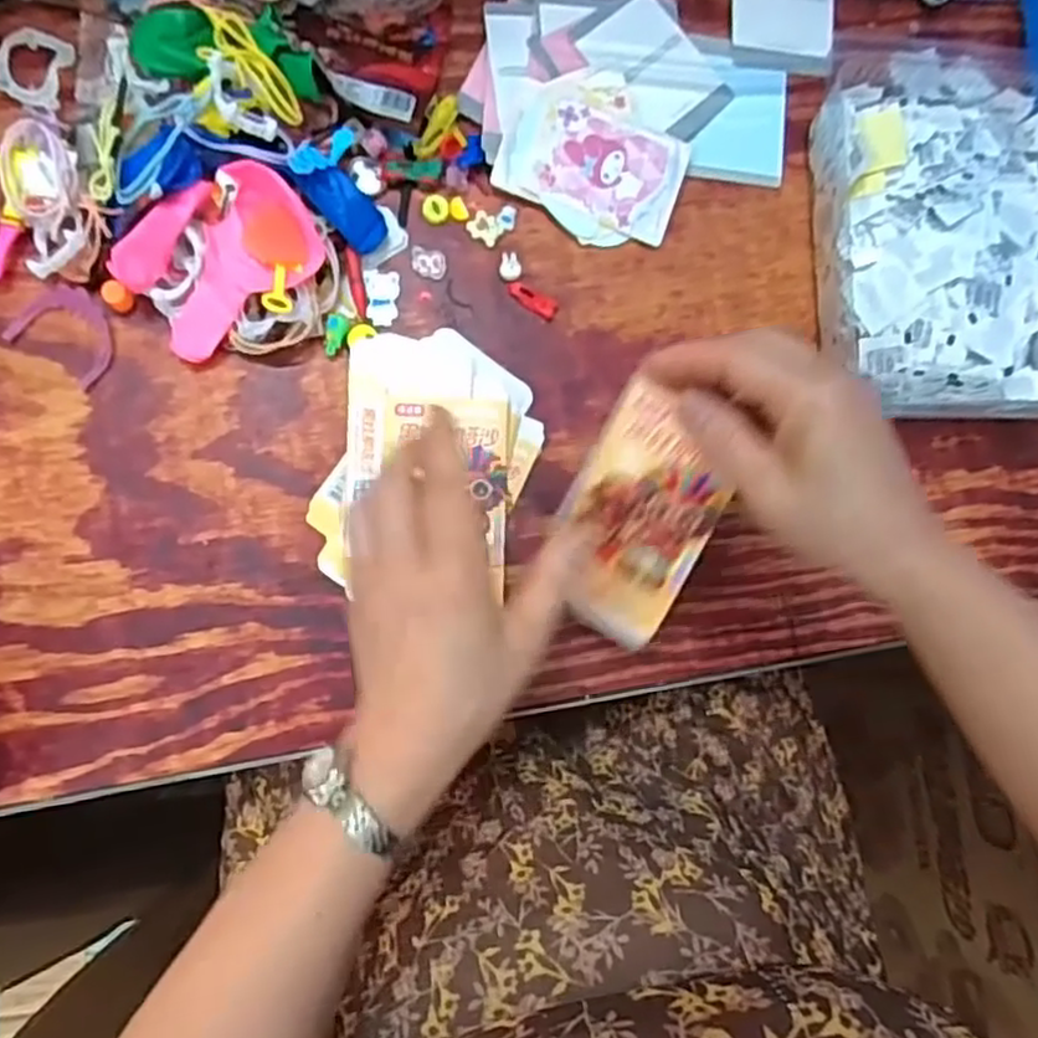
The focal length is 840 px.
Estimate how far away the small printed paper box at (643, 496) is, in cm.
41.3
